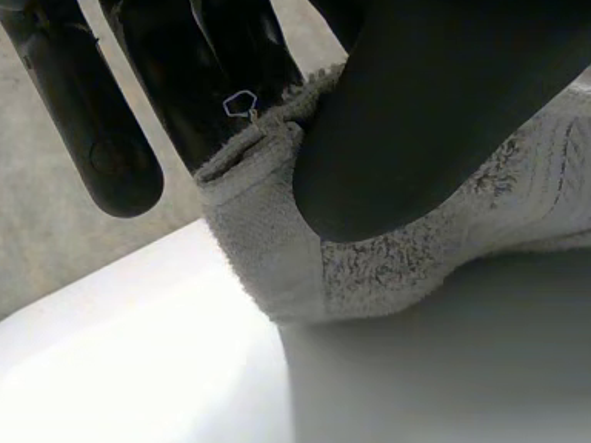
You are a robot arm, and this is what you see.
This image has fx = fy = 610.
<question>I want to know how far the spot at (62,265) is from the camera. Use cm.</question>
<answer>62.7 cm.</answer>
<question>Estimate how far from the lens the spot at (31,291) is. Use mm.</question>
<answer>626 mm.</answer>
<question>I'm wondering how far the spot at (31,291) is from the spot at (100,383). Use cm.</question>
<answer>27.0 cm.</answer>
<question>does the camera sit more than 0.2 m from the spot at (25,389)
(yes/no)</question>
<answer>Yes.</answer>
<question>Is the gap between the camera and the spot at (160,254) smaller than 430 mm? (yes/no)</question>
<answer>No.</answer>
